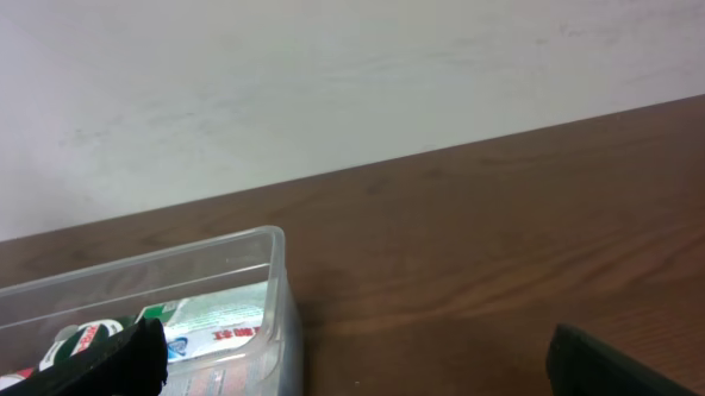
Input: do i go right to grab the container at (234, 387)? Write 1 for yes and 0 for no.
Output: 0
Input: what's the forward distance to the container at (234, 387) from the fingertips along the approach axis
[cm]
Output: 10.2
